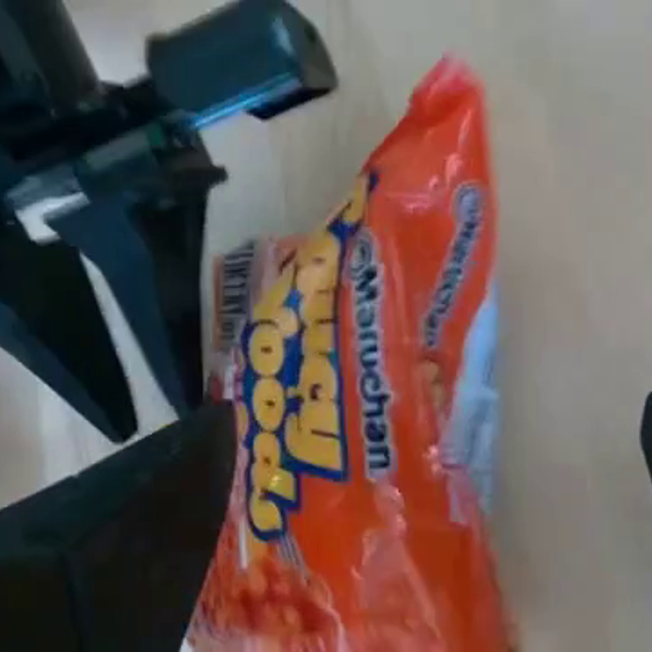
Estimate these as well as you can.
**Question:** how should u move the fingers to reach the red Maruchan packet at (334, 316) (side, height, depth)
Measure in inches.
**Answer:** left by 0.8 / up by 0.6 / forward by 0.7

